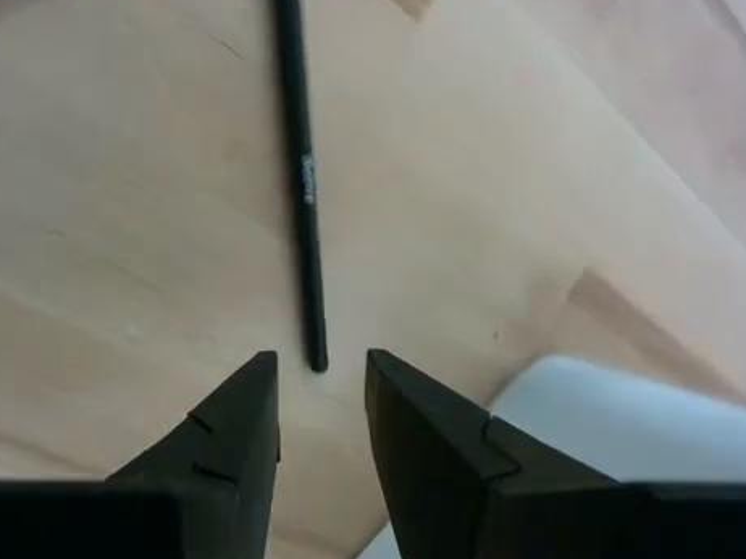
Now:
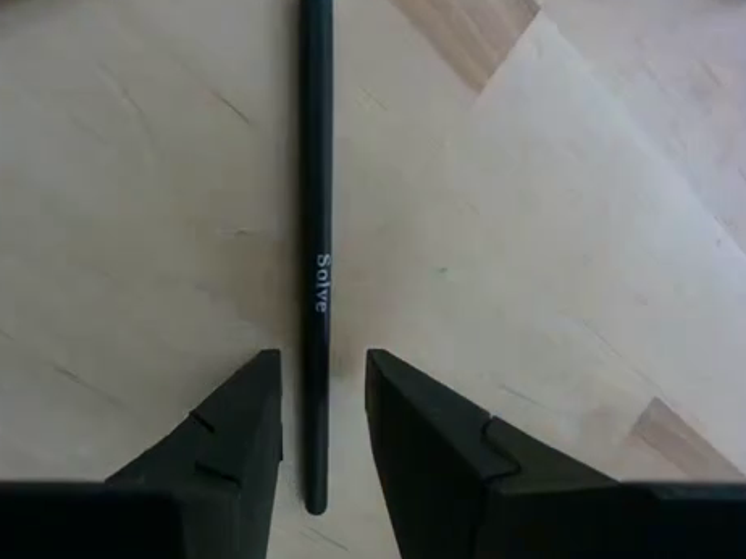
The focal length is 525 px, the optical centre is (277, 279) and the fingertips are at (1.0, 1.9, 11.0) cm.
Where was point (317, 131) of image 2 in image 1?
[294, 59]
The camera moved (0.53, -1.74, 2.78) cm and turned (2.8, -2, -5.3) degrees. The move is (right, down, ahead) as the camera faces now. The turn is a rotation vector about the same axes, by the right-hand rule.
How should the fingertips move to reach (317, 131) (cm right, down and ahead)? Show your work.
Same point in image 1: (294, 59)
Lens distortion: small
Corrected for the turn = (294, 59) rotated by (-2.8, 2, 5.3) degrees = (331, 91)
Parallax in y = 91 - 131 = -40 px
Pixels from centre = 91 - 279 = -188 px
Depth = (focal length · move down - pixels from centre · move ahead) / parallax = (525 · (-1.74) - (-188) · 2.78) / (-40) = (-913.5 - (-522.64)) / (-40) = -390.86 / (-40) = 9.8 cm
Right of the camera = (x - centre x) · depth / focal length = (317 - 277) · 9.8 / 525 = 0.7 cm
Down from the camera = (y - centre y) · depth / focal length = (131 - 279) · 9.8 / 525 = -2.8 cm
From the fingertips = (right, down, depth) - fingertips = (0.7, -2.8, 9.8) - (1.0, 1.9, 11.0) = (-0.3, -4.7, -1.2) cm
Between the fingers? no
